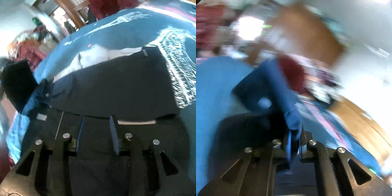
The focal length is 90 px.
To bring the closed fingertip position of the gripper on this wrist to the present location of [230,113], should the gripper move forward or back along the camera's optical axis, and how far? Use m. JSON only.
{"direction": "forward", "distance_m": 0.104}

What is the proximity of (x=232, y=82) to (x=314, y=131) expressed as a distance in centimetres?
56.4

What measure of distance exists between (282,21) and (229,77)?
1.784m

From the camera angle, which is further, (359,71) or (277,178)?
(359,71)

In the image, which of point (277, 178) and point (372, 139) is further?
point (372, 139)

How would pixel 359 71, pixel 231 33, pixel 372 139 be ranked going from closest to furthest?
pixel 372 139
pixel 231 33
pixel 359 71

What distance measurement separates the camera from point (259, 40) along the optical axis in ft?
4.837

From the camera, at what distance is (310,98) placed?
4.618ft

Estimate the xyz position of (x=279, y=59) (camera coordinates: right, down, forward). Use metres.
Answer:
(-0.229, -0.604, 1.363)

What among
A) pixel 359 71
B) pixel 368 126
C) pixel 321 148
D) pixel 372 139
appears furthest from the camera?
pixel 359 71

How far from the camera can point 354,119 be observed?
48.57 inches

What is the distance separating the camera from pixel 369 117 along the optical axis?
42.36 inches

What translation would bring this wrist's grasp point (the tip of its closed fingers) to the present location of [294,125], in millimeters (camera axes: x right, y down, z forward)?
(-4, -11, -39)

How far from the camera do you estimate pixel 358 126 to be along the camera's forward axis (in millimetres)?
1130

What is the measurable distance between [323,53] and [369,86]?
4.235 feet

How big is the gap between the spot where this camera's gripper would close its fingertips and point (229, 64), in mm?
489

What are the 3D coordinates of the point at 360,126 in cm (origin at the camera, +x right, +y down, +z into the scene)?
(100.9, 43.2, 110.6)

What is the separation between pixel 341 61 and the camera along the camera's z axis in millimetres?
2195

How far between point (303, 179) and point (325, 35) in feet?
7.970

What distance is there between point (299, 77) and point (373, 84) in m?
1.433

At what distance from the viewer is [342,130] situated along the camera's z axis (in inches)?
36.55

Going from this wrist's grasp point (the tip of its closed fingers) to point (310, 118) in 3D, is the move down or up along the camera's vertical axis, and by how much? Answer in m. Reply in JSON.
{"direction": "down", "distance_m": 0.128}

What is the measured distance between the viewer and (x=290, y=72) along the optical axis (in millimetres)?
1396

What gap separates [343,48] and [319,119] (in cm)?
225.3

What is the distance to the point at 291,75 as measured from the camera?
55.40 inches

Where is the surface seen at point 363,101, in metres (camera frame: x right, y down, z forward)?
(1.233, 0.046, 1.310)

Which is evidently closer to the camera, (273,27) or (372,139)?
(372,139)
